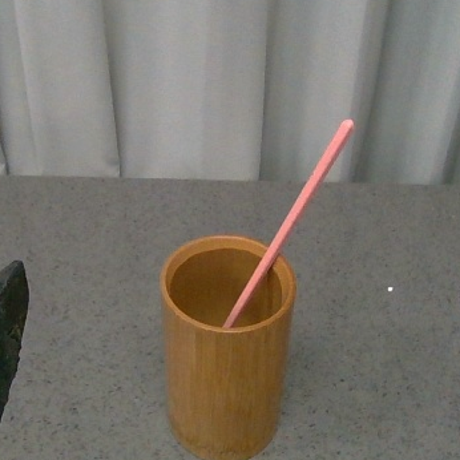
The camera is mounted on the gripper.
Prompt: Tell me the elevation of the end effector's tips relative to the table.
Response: 0.284 m

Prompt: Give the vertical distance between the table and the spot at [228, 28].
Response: 0.186 m

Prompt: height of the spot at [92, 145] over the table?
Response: 0.044 m

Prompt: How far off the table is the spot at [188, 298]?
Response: 0.095 m

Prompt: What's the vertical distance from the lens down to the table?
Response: 0.355 m

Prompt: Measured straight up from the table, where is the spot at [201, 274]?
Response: 0.108 m

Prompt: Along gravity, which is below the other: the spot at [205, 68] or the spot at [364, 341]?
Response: The spot at [364, 341]

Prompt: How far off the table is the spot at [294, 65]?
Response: 0.132 m

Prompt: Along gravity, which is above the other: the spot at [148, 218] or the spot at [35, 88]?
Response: The spot at [35, 88]

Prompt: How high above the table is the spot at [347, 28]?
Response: 0.183 m

